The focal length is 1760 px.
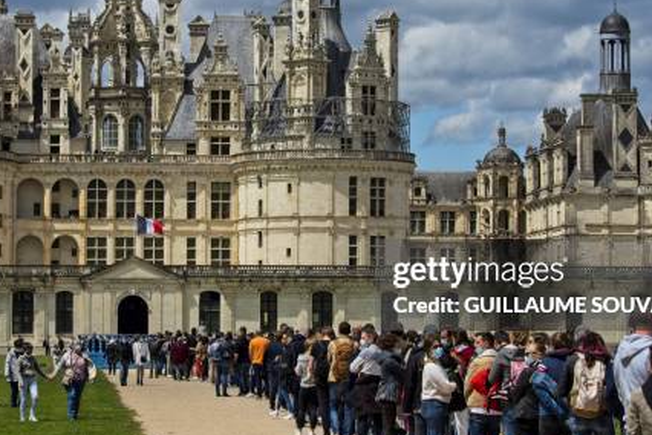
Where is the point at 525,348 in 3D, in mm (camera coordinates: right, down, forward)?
(2532, 1658, 22438)

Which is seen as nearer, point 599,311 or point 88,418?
point 88,418

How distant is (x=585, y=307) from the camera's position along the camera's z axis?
6692 cm

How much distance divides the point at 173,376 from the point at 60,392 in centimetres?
1186

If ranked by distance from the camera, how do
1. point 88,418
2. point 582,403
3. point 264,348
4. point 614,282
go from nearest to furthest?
point 582,403, point 88,418, point 264,348, point 614,282

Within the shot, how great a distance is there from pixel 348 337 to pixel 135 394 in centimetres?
1912

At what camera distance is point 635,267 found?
260ft

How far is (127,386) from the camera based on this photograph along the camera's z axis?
51.8m

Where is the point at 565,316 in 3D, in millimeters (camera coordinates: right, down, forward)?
(8616, 3549, 63679)

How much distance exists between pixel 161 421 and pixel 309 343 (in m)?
5.35

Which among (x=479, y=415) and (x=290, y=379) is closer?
(x=479, y=415)

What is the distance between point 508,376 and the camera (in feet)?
74.5

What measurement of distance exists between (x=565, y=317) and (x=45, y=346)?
87.8 feet

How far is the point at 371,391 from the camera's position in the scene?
2685cm

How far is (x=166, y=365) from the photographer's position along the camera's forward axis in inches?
2420

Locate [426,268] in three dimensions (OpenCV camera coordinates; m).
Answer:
(4.30, 2.20, 75.73)

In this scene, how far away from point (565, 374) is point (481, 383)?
3.17m

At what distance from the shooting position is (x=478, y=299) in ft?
216

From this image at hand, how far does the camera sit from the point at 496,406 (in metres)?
23.0

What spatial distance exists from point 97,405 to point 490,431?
18886 millimetres

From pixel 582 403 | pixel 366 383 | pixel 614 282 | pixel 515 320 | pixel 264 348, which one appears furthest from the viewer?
pixel 614 282

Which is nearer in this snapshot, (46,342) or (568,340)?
(568,340)

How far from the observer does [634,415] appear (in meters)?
15.2
